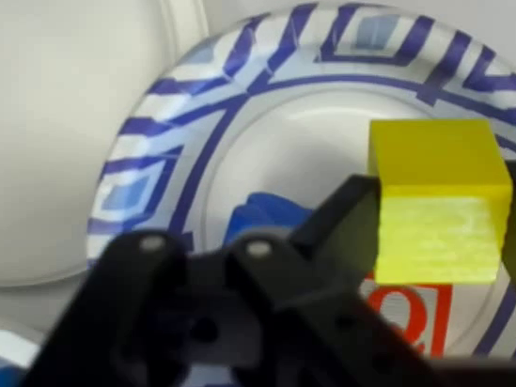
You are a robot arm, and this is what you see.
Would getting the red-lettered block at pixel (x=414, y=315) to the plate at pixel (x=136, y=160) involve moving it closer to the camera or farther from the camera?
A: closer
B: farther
B
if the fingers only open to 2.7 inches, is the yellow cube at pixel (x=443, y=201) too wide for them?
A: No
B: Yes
A
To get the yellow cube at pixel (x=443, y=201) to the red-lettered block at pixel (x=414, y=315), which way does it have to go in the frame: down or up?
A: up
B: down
B
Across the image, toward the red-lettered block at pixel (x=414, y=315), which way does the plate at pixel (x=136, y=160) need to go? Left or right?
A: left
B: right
B
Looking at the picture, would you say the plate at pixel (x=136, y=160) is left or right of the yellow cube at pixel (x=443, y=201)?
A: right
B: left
B
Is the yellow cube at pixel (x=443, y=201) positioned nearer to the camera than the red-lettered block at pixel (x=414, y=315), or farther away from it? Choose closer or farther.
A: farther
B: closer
A
